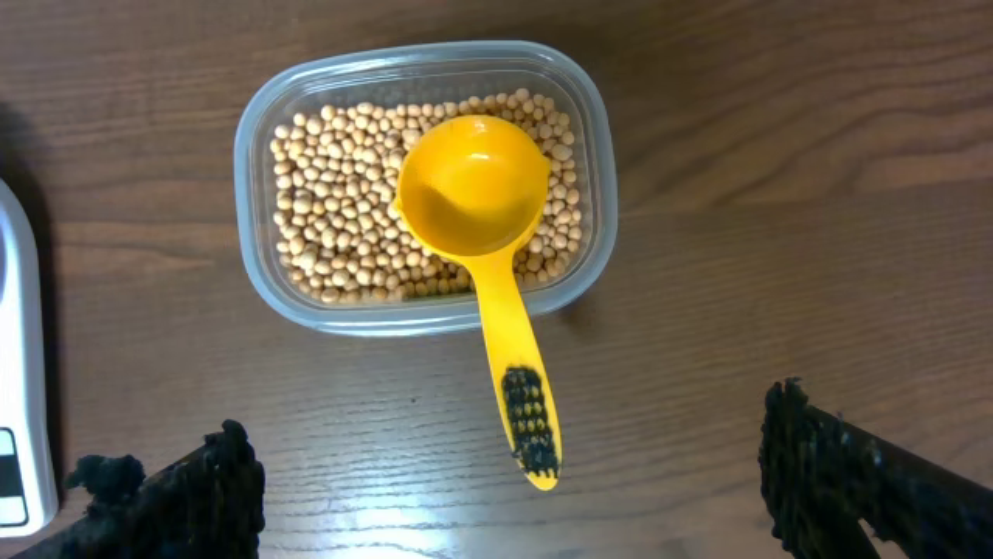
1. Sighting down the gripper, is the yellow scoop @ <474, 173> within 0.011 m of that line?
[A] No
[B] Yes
A
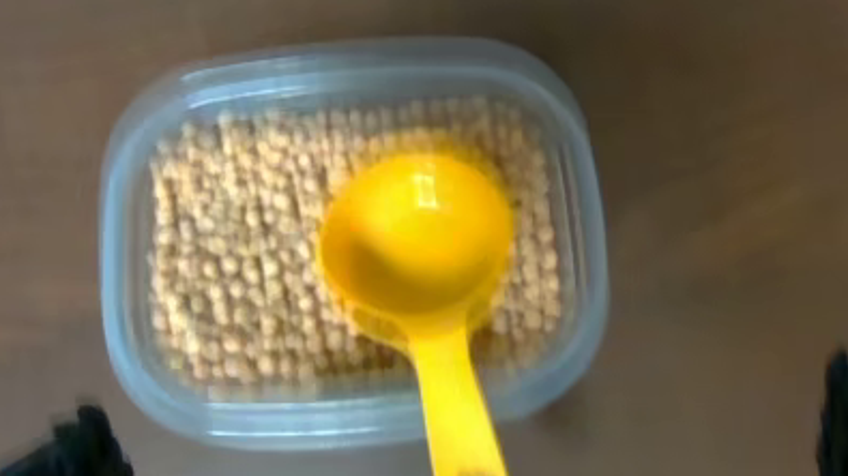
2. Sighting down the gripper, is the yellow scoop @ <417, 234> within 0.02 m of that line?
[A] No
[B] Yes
A
